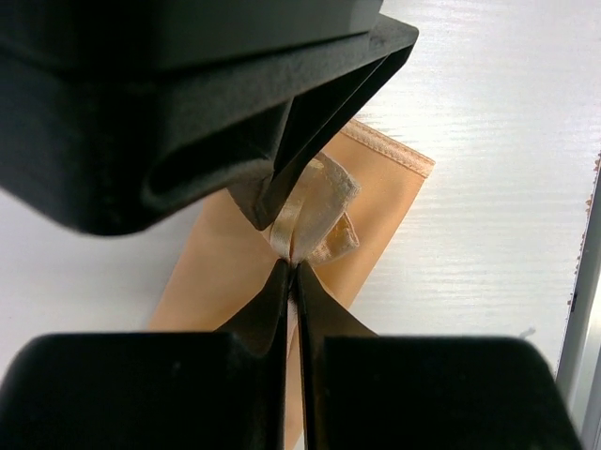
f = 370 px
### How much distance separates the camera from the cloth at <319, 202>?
In camera coordinates, the cloth at <319, 202> has a depth of 6.0 in.

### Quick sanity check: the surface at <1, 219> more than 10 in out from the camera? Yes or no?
no

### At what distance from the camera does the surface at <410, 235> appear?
From the lens, the surface at <410, 235> is about 7.1 in away.

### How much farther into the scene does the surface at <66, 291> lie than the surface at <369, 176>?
The depth of the surface at <66, 291> exceeds that of the surface at <369, 176> by 1.2 in.

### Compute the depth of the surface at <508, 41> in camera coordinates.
Relative to the camera, the surface at <508, 41> sits at a depth of 6.3 in.

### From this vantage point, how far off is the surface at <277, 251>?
The surface at <277, 251> lies at roughly 6.4 in from the camera.

